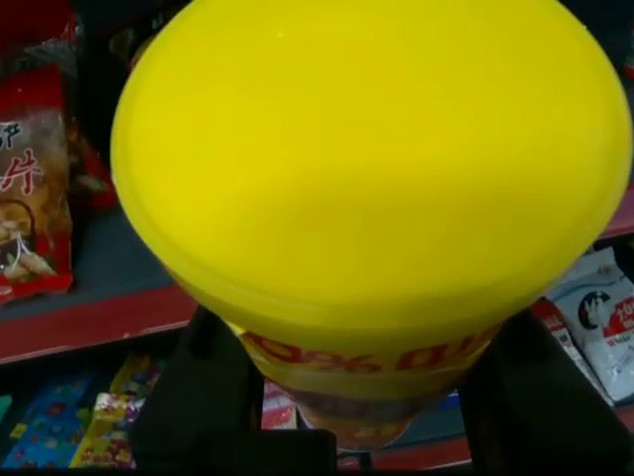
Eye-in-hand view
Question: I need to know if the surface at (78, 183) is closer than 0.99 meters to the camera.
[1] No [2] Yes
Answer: 2

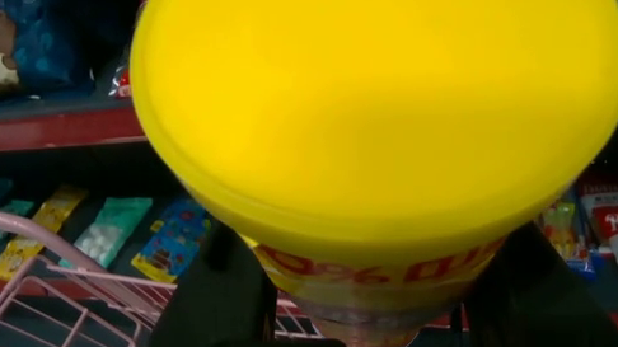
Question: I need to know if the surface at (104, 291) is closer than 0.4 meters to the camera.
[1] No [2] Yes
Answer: 1

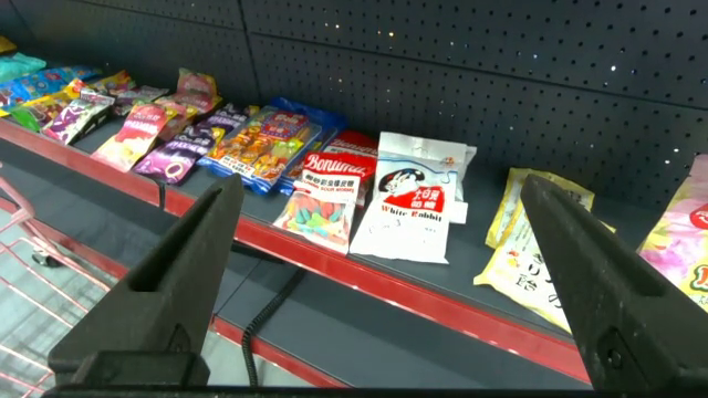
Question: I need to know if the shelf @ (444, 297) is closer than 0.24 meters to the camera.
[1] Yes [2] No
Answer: 2

